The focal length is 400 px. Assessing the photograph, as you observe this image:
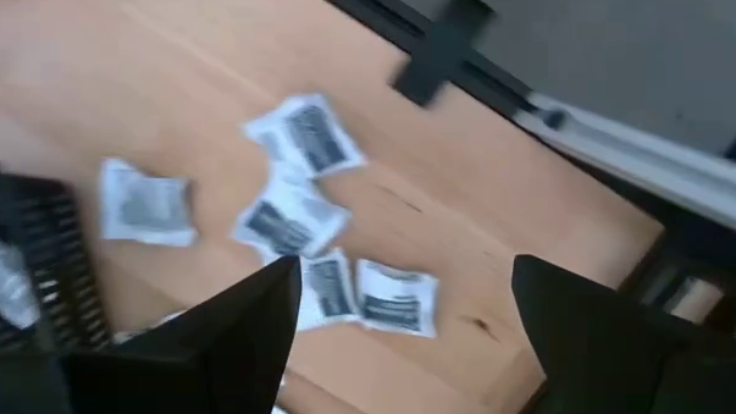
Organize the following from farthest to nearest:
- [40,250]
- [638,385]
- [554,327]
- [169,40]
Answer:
[169,40] > [40,250] > [554,327] > [638,385]

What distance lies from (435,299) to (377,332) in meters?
0.04

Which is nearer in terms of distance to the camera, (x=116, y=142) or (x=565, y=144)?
(x=565, y=144)

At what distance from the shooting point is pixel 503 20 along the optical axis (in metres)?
0.21

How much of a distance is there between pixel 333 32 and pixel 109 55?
0.424 feet

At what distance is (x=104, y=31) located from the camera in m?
0.22

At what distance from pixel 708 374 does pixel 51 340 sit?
253mm

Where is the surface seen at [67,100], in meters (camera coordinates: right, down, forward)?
(-0.174, -0.062, 0.231)

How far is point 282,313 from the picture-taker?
9.0 centimetres

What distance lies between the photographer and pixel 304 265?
0.24 m

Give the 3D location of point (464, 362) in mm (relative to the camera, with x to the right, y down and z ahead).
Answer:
(61, 98, 247)

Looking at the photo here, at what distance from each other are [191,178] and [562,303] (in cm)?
21.3

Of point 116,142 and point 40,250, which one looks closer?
point 40,250

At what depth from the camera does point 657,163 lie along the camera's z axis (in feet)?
0.58

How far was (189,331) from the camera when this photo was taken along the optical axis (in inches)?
2.53

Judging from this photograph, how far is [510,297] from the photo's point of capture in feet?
0.78

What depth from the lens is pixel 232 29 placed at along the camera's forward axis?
0.22m

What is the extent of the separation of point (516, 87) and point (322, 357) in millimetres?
198

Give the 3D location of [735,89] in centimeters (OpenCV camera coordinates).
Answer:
(21.0, -6.7, 21.9)

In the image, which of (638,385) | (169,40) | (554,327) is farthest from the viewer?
(169,40)

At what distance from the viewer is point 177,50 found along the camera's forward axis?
22.4cm

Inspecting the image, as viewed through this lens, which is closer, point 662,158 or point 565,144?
point 662,158

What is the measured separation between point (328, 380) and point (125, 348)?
212 millimetres
